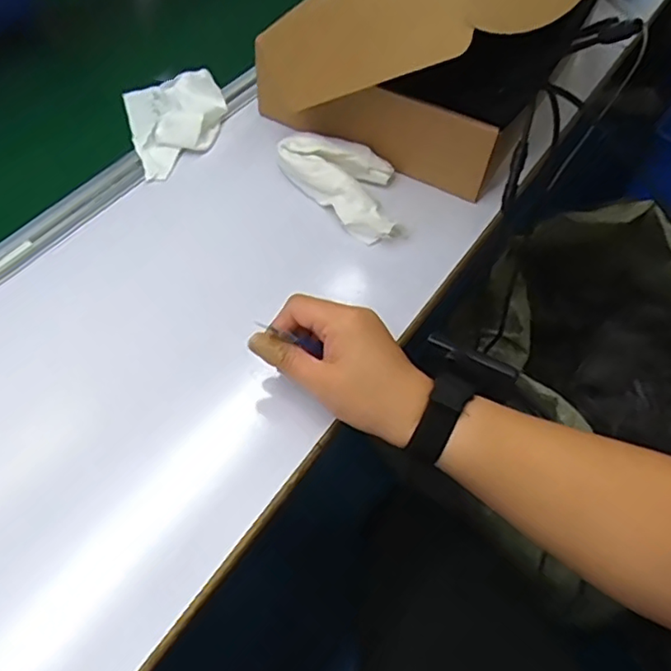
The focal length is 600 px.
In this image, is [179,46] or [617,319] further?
[179,46]

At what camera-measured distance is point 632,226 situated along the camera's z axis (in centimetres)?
86.6

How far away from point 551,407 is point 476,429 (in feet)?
1.14

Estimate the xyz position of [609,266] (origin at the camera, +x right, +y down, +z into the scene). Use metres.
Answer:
(0.384, -0.097, 0.858)

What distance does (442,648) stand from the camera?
1.823ft

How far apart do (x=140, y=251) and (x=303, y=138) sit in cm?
25.9

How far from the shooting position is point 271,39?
0.56 m

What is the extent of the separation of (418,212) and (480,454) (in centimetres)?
29.1

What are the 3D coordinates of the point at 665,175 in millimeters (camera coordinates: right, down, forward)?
(702, -341, 1298)

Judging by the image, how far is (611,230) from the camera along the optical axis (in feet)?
2.81

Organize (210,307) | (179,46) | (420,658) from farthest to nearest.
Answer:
1. (179,46)
2. (210,307)
3. (420,658)

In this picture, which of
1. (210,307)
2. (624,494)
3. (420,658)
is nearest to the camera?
(624,494)

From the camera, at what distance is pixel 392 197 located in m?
0.59

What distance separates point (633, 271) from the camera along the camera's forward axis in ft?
2.81

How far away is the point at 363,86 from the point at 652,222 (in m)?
0.54

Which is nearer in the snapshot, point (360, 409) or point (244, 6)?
point (360, 409)

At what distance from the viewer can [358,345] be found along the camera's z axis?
39.8 centimetres

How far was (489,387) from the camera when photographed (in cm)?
42.8

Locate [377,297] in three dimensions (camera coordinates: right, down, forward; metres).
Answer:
(0.047, -0.043, 0.683)

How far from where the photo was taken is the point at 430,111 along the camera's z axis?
20.93 inches

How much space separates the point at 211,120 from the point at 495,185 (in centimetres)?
28.9

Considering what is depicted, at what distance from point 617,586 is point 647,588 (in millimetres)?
18

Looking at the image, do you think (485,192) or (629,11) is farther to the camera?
(629,11)
